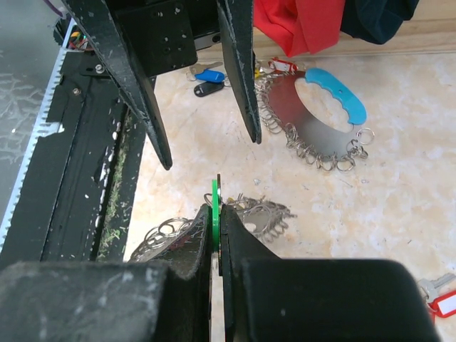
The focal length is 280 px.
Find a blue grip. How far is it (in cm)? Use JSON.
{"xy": [315, 75], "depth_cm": 43.0}
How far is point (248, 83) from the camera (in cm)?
15.4
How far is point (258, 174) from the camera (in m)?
0.38
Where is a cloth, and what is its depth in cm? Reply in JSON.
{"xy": [303, 26], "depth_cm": 34.5}
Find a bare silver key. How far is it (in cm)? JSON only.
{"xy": [431, 286], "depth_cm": 33.0}
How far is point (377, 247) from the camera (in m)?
0.35
